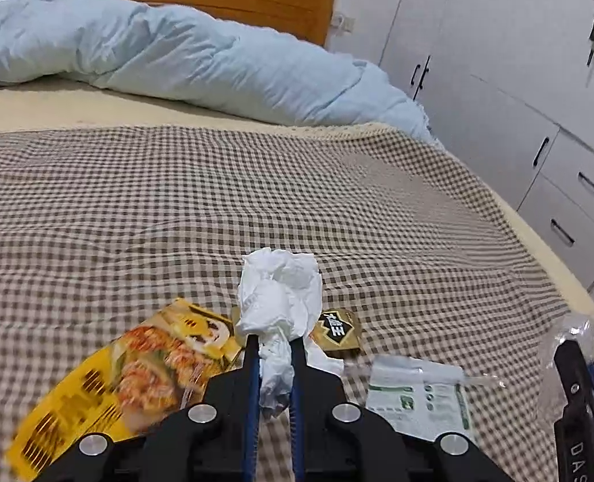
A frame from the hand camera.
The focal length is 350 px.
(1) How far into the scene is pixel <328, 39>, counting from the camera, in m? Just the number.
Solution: 1.757
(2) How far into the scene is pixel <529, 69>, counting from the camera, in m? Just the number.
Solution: 1.037
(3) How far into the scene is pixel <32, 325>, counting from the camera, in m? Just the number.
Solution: 0.234
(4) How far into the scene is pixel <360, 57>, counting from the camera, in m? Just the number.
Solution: 1.896
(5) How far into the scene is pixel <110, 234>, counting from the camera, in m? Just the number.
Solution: 0.348
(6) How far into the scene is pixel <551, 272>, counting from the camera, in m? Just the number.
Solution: 0.580
